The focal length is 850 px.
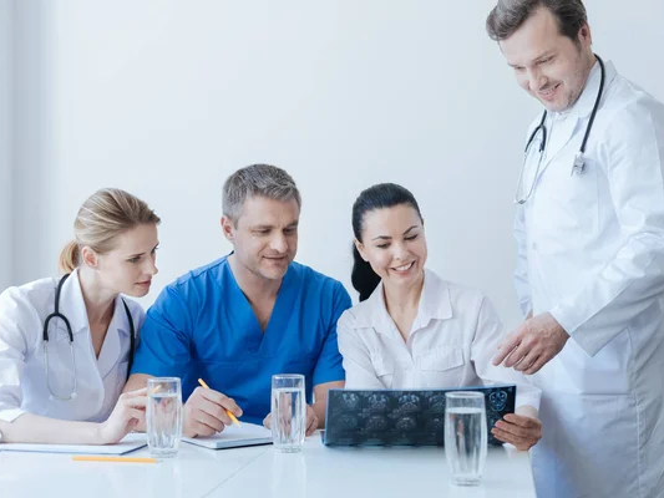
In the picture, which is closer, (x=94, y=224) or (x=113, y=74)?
(x=94, y=224)

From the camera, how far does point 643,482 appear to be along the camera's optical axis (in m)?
1.74

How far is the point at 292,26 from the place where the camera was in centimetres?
268

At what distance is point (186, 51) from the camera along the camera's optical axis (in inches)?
109

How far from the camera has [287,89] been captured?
2.69 metres

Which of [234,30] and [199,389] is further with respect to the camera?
[234,30]

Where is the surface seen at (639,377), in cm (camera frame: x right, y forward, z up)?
(63, 173, -26)

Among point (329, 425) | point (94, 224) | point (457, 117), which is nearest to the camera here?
point (329, 425)

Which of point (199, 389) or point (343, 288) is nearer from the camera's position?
point (199, 389)

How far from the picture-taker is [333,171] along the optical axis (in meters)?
2.65

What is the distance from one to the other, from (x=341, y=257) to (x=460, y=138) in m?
0.51

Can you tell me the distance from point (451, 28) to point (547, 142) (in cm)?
79

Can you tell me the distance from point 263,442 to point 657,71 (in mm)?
1593

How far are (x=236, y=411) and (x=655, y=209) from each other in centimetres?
90

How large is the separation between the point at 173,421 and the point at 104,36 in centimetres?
169

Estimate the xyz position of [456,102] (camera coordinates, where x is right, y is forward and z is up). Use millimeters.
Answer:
(376, 2574, 442)

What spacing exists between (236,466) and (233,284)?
2.48 ft

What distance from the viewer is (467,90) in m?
2.56

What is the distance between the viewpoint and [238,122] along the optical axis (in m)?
2.72

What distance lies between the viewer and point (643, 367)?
68.4 inches

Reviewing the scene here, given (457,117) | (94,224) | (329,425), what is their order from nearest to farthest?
(329,425) → (94,224) → (457,117)

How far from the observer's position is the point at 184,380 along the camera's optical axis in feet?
6.91

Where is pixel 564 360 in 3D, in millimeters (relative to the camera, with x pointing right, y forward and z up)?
(492, 1795, -235)
